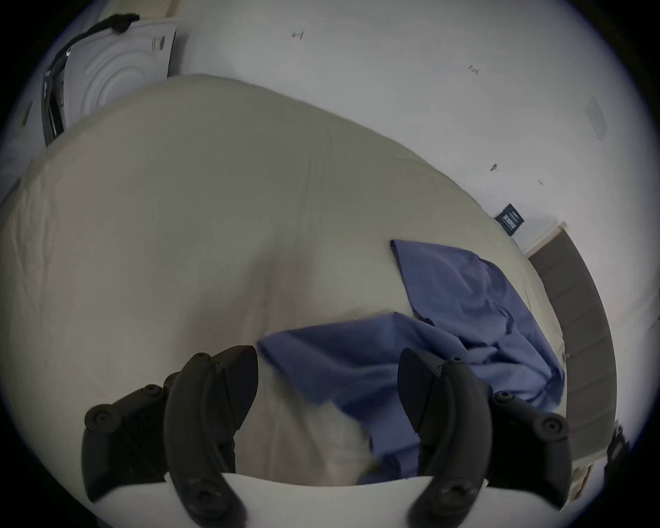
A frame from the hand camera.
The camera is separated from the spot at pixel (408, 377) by 9.0cm.
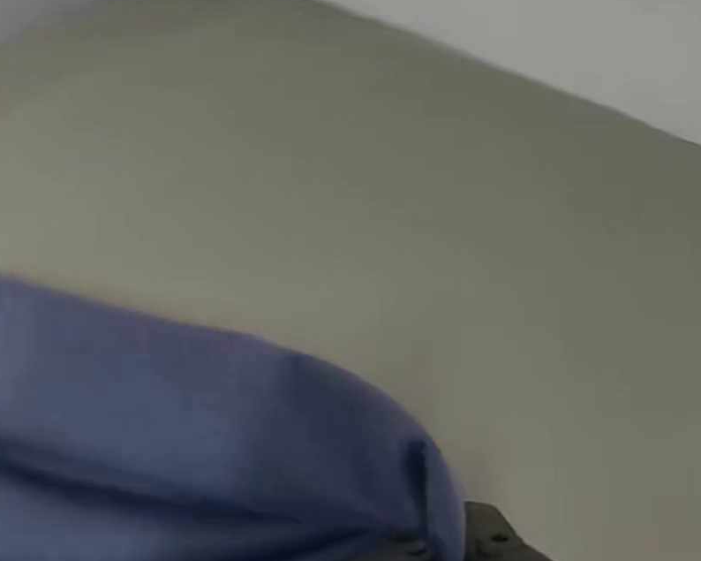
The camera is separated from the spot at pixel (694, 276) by 37.3cm.
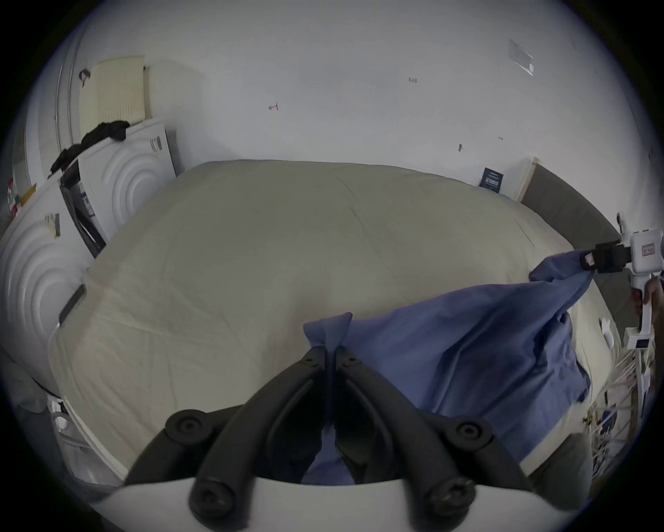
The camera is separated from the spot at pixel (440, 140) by 77.7cm.
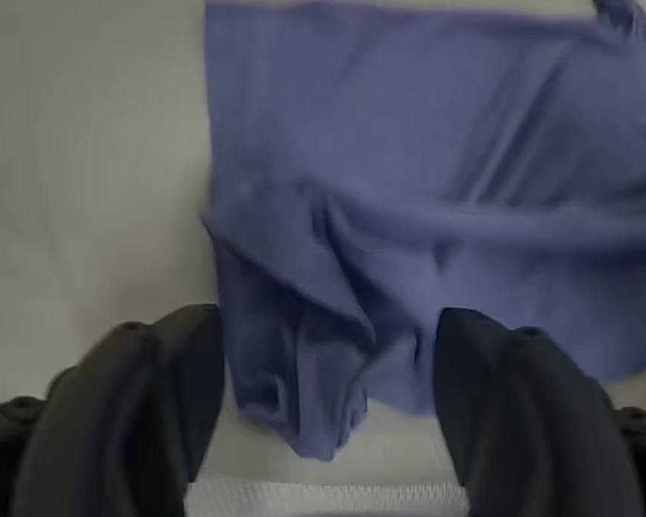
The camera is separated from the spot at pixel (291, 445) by 19.4cm.
